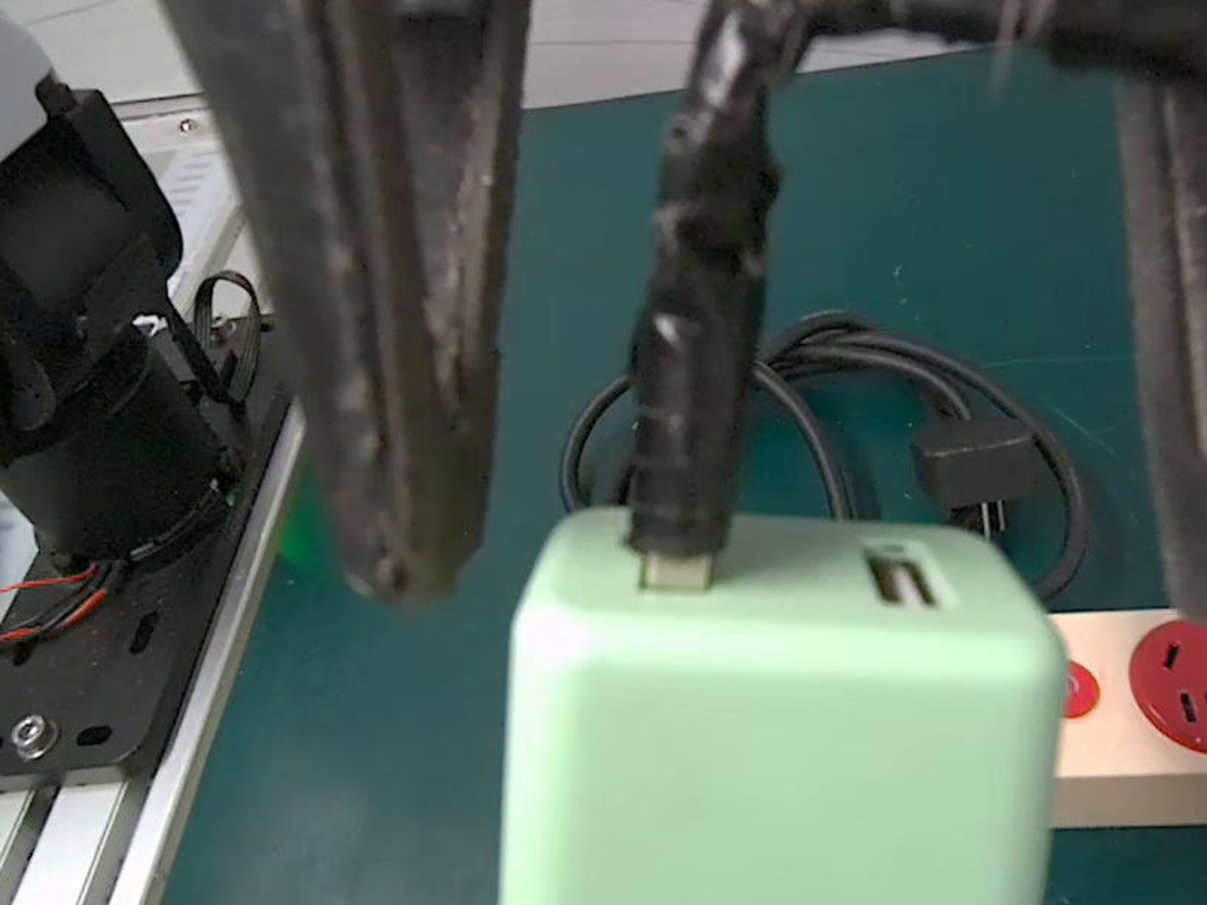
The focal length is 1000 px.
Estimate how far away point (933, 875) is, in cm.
7.5
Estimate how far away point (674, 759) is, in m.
0.073
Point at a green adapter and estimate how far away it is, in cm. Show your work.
Position in the image: (774, 744)
Opposite edges: (506, 790), (1046, 847)
Span in pixels = sqrt((1046 - 506)^2 + (847 - 790)^2) = 543 px
True span: about 4.1 cm
Depth = focal length * true span / span in pixels = 1000 * 4.1 / 543 = 7.6 cm
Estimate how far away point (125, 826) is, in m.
0.310
